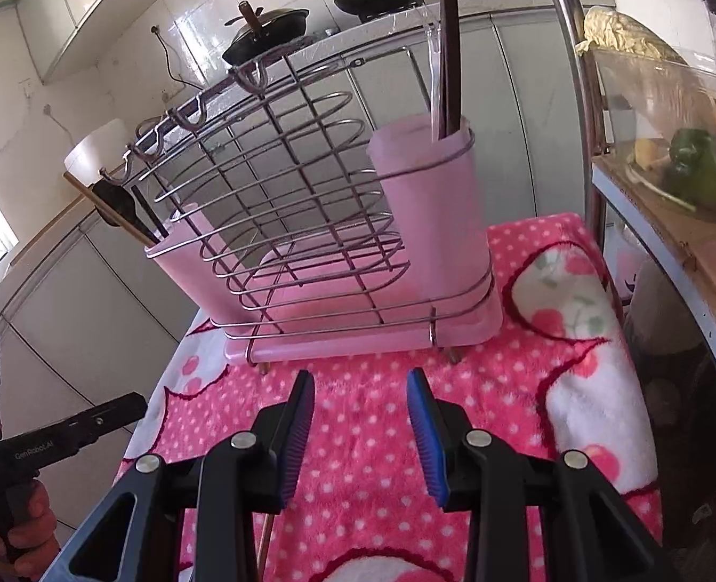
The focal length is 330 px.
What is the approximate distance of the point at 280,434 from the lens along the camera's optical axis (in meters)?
0.083

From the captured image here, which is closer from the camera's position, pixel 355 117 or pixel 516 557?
pixel 516 557

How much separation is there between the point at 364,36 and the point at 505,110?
15.85 inches

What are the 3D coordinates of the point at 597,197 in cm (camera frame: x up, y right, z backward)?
(13.6, 34.3, -36.7)

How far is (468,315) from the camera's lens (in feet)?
0.737

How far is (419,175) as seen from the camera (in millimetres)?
155

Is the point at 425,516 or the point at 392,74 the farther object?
the point at 392,74

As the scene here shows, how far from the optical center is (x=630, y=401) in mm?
149

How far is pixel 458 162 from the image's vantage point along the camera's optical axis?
15.1cm

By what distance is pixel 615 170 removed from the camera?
28.1 centimetres

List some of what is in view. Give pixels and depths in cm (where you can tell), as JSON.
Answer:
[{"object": "steel pole", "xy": [579, 66], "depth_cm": 26.3}, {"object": "shelf", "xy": [684, 232]}, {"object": "rack", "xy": [342, 252]}]

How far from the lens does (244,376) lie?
0.325m

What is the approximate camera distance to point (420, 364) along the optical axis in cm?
25.9

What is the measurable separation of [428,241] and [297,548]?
0.225m

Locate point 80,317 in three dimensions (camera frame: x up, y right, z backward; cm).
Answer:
(-6.9, -75.9, -65.9)

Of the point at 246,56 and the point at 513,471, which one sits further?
the point at 246,56

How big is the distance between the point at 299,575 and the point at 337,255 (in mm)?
295

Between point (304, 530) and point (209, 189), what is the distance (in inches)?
41.62
